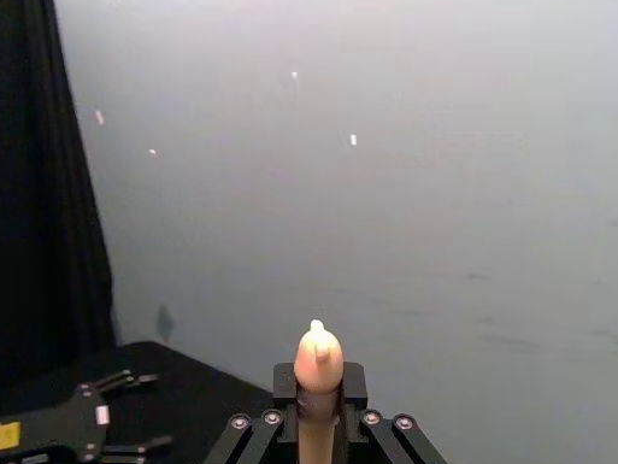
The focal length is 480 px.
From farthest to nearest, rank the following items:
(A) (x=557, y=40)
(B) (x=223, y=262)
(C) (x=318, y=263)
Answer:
(B) (x=223, y=262) → (C) (x=318, y=263) → (A) (x=557, y=40)

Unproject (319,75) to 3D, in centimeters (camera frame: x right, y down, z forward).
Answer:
(1.2, -17.9, 53.9)

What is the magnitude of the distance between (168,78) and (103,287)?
0.505m

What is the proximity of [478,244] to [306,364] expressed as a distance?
0.348m

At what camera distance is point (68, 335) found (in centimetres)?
99.2

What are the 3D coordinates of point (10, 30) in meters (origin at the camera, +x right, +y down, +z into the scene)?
(-0.589, -0.397, 0.905)

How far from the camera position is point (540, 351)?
0.432 metres

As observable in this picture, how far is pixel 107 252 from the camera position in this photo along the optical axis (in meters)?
1.008

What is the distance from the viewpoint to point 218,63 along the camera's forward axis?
0.652 metres

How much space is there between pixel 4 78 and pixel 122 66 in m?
0.278

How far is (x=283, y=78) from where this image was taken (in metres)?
0.577

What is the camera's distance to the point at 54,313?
989 mm

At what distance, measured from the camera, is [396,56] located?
18.54 inches

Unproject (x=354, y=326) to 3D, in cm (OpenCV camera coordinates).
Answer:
(5.5, 11.3, 57.7)

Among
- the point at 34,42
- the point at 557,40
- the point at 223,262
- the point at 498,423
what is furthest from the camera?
the point at 34,42

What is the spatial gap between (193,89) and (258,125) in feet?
0.496

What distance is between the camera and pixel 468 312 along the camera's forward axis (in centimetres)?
47.4

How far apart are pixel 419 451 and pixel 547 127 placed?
0.347 meters

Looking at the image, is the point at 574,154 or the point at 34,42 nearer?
the point at 574,154

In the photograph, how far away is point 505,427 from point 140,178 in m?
0.694

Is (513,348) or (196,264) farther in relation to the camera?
(196,264)

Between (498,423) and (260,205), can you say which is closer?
(498,423)

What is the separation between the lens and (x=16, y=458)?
0.381m
